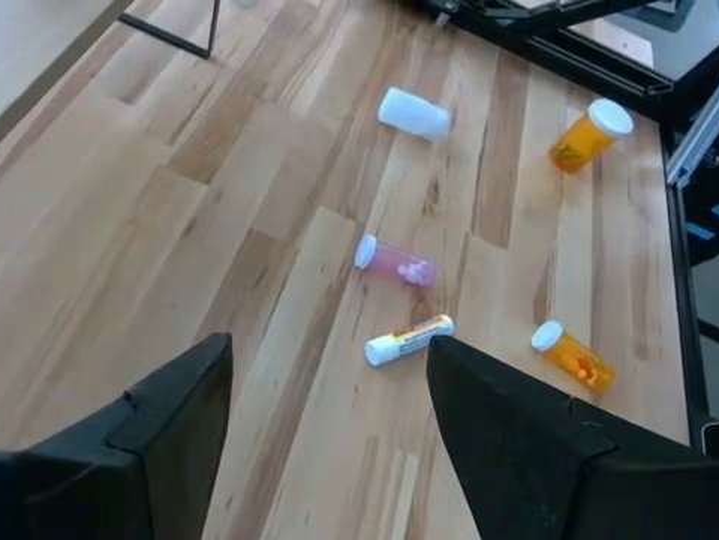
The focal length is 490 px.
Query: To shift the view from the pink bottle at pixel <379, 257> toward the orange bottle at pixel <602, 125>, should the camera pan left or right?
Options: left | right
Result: right
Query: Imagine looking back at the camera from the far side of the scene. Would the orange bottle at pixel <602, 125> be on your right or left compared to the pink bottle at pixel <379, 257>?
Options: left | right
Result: left
